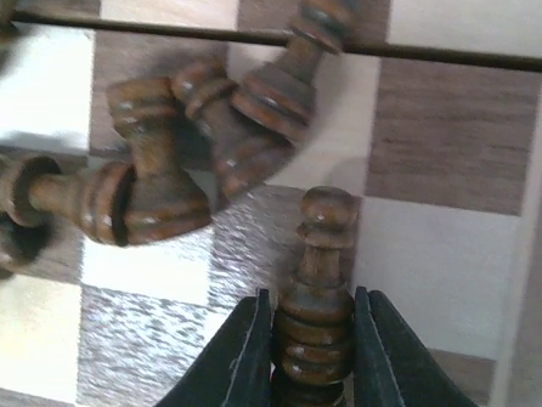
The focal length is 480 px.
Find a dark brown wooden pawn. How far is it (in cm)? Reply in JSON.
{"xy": [169, 207], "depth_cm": 9.0}
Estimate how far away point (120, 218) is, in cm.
9.1
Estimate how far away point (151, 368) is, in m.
0.108
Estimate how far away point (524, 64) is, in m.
0.090
